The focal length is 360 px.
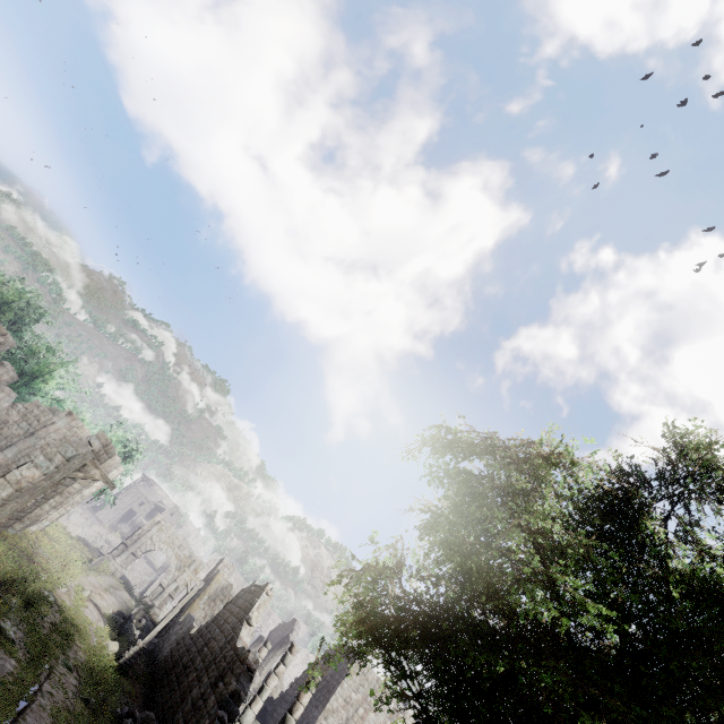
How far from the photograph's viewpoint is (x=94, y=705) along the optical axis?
11898 millimetres

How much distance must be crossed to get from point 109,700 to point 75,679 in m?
2.09

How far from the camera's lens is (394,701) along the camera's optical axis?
83.5 feet

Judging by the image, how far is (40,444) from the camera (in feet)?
82.6

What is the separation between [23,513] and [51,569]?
14.0ft

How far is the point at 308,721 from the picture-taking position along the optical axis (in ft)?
75.8

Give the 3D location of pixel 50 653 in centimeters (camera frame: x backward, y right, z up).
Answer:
(-1284, -1105, -1033)

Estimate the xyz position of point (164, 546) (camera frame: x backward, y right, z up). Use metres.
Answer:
(-37.94, -20.69, -19.38)

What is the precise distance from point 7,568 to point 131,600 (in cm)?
2069

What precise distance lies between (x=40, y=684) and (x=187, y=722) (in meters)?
5.66

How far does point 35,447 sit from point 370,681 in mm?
28302

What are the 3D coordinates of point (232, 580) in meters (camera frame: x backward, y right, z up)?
(-65.31, -23.37, -39.49)

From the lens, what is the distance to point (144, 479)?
77.7m

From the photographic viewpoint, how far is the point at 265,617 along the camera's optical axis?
64.8 metres

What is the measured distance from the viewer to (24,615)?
13156 mm

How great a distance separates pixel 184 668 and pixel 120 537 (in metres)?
60.6

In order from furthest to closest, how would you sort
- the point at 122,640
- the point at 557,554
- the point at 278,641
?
the point at 278,641 → the point at 122,640 → the point at 557,554

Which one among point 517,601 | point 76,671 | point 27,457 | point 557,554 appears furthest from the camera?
point 27,457

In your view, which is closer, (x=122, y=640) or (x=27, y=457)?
(x=122, y=640)

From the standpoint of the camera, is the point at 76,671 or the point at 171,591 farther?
the point at 171,591

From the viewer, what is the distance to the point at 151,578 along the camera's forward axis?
46.8 metres

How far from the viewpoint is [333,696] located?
23.5 metres

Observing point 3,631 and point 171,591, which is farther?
point 171,591
